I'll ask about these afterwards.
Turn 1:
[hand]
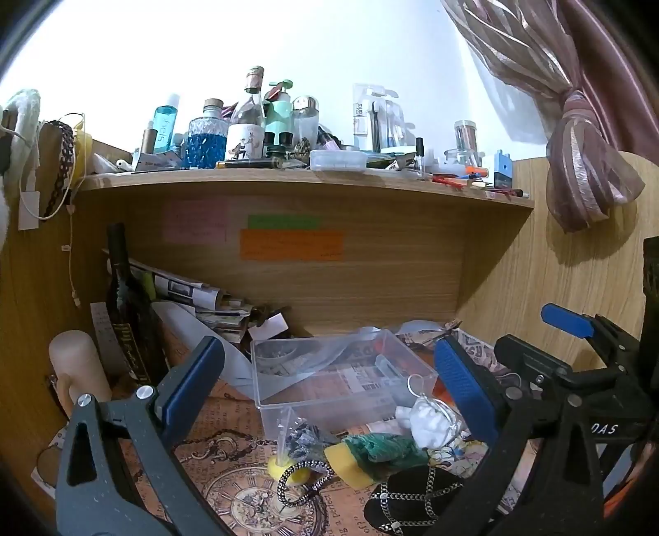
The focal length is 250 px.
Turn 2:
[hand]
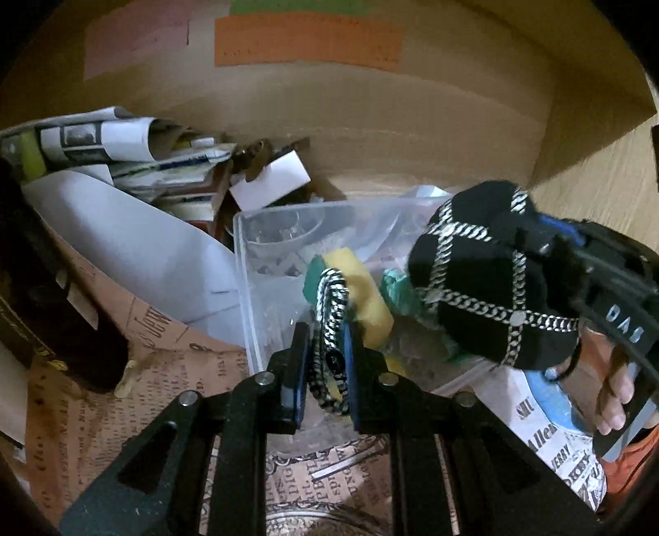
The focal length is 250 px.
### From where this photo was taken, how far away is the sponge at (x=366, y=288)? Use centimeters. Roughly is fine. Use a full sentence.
The sponge at (x=366, y=288) lies at roughly 15 cm from the camera.

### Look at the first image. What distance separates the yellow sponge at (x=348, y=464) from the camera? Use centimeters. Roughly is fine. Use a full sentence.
The yellow sponge at (x=348, y=464) is at a depth of 19 cm.

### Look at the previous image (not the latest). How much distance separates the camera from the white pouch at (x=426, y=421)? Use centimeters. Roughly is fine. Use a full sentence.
The image puts the white pouch at (x=426, y=421) at a depth of 23 cm.

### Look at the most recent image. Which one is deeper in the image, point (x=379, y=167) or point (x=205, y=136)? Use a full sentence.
Between point (x=205, y=136) and point (x=379, y=167), the greater distance from the camera belongs to point (x=379, y=167).

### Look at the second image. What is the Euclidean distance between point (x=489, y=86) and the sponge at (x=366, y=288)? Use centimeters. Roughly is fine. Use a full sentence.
The vector from point (x=489, y=86) to the sponge at (x=366, y=288) has a length of 35 cm.

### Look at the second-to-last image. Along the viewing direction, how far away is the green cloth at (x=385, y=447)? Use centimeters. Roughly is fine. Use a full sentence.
The green cloth at (x=385, y=447) has a depth from the camera of 22 cm.

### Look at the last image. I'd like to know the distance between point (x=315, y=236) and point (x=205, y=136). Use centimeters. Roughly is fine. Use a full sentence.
Point (x=205, y=136) lies at a distance from point (x=315, y=236) of about 16 cm.

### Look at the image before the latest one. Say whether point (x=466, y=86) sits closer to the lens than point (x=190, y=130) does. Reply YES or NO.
NO.

